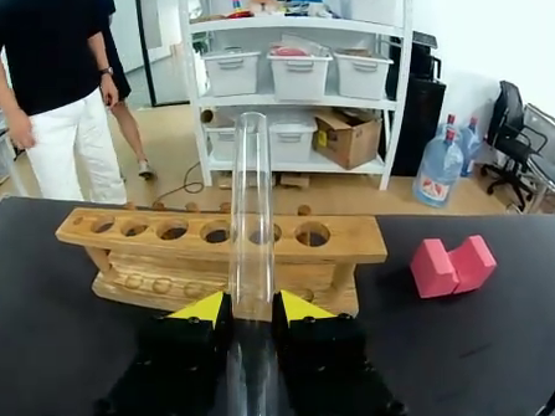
camera to the point at [347, 255] distance pls
(in metres) No need to be exact. 0.15m.
How far are the wooden rack at [219, 245] and the point at [127, 147] from each other (metres)? No need to be exact. 2.52m.
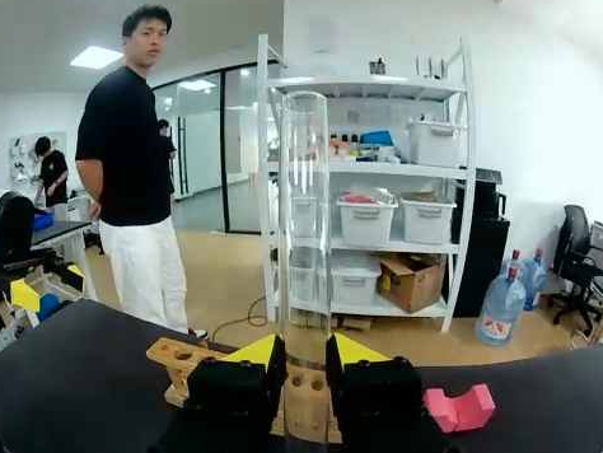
camera to the pink block at [461, 405] distance pls
(in metres) No need to be exact. 0.22m.
How far are the test tube at [302, 260] and the pink block at [461, 405] from each other (metres)? No need to be exact. 0.29m.
